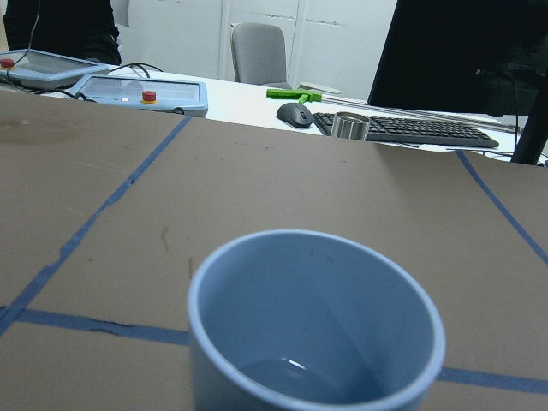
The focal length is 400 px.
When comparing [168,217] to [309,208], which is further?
[309,208]

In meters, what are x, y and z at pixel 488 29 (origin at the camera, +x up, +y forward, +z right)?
(0.274, 0.619, 0.335)

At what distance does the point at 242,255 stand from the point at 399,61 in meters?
0.560

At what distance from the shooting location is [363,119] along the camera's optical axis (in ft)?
2.091

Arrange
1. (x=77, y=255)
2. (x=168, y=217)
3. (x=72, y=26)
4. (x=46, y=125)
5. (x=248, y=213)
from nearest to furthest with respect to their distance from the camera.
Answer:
1. (x=77, y=255)
2. (x=168, y=217)
3. (x=248, y=213)
4. (x=46, y=125)
5. (x=72, y=26)

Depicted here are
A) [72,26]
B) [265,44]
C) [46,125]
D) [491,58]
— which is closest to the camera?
[46,125]

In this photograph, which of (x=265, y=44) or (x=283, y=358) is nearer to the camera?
(x=283, y=358)

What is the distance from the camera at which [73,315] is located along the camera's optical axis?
0.787ft

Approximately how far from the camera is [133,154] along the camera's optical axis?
1.476 feet

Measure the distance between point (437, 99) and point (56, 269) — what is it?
61.8cm

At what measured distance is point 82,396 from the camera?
7.75 inches

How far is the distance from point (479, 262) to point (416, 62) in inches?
15.23

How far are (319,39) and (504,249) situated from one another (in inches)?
86.75

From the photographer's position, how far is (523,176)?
1.782ft

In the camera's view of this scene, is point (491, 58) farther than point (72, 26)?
No

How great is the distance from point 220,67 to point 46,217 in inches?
90.04

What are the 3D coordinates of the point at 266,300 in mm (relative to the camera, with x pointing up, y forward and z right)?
(-39, 160, -3)

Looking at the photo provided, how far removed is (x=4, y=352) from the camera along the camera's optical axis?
21.2 cm

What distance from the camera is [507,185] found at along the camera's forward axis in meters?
0.511

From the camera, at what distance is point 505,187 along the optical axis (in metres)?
0.502

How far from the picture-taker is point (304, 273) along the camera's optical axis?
0.157 m

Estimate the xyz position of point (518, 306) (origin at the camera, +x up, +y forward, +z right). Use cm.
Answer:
(-7.8, 30.2, 18.6)

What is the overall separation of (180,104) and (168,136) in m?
0.389
